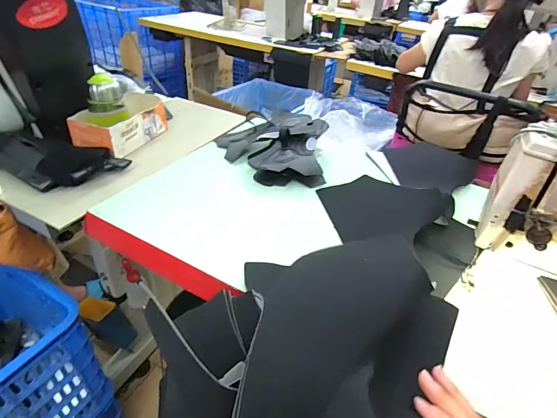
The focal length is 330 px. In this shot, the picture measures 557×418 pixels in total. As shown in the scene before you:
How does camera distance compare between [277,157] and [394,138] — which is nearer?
[277,157]

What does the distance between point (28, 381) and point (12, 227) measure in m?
0.26

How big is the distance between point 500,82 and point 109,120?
1144 mm

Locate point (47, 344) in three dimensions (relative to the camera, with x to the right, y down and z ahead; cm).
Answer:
(-38.0, 22.3, 55.5)

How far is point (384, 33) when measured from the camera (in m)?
2.53

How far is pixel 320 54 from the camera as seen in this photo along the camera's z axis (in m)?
1.60

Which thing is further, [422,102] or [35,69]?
[422,102]

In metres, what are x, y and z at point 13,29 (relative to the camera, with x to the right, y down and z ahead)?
(-0.407, -0.275, 0.517)

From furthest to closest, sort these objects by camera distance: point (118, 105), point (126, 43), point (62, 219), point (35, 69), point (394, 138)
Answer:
point (394, 138) → point (126, 43) → point (118, 105) → point (35, 69) → point (62, 219)

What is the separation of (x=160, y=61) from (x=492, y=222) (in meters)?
2.21

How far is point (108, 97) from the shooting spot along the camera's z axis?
0.65 m

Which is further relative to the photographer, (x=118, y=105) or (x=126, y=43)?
(x=126, y=43)

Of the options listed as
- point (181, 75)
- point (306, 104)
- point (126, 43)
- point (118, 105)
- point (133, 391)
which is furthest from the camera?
point (181, 75)

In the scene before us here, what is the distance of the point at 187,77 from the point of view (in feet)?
6.72

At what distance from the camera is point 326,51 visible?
1622mm

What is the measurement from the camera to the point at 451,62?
1113mm

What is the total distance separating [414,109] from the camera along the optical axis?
1061mm

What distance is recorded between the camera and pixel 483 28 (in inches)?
41.04

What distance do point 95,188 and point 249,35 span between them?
5.138ft

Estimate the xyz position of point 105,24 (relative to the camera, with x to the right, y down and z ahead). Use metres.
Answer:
(-1.026, -1.096, 1.993)

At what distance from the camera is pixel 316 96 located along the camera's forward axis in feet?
5.00

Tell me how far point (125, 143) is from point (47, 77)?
16.6 cm

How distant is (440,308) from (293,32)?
1680 millimetres
